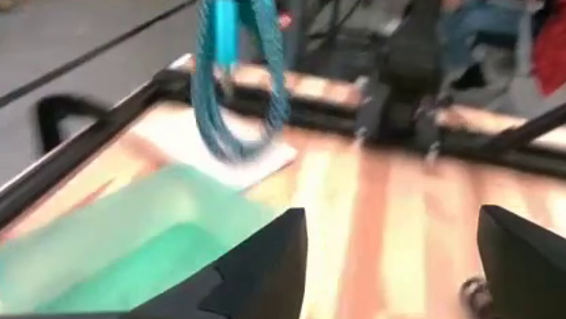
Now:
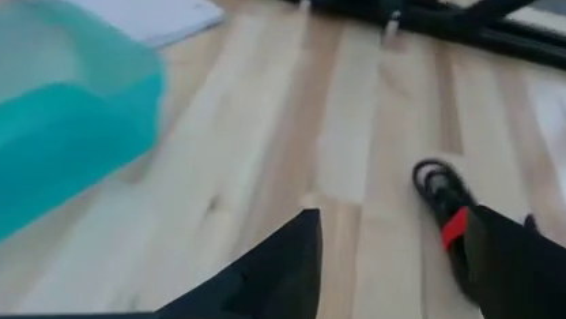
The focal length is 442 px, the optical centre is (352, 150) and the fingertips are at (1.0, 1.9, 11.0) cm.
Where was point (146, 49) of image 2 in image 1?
[240, 191]
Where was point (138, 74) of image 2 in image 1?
[236, 213]
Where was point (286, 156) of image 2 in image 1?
[358, 278]
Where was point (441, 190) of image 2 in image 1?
[486, 303]
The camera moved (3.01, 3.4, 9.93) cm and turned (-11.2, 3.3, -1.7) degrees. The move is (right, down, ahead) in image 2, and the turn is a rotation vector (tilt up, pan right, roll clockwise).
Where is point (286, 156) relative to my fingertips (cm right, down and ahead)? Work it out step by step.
In image 1: (358, 278)
Lens distortion: small
Without the rotation = (358, 278) rotated by (11.2, -3.3, 1.7) degrees = (330, 188)
Parallax in x = 330 - 286 = 44 px
Pixels from centre = 330 - 352 = -22 px
Depth = (focal length * move right - pixels from centre * move ahead) / parallax = (442 * 3.01 - (-22) * 9.93) / 44 = (1330.42 - (-218.46)) / 44 = 1548.88 / 44 = 35.2 cm
Right of the camera = (x - centre x) * depth / focal length = (286 - 352) * 35.2 / 442 = -5.3 cm
Down from the camera = (y - centre y) * depth / focal length = (156 - 150) * 35.2 / 442 = 0.5 cm
Offset = (right, down, depth) - fingertips = (-5.3, 0.5, 35.2) - (1.0, 1.9, 11.0) = (-6.3, -1.4, 24.2) cm
Would the fingertips close on that exact spot? no
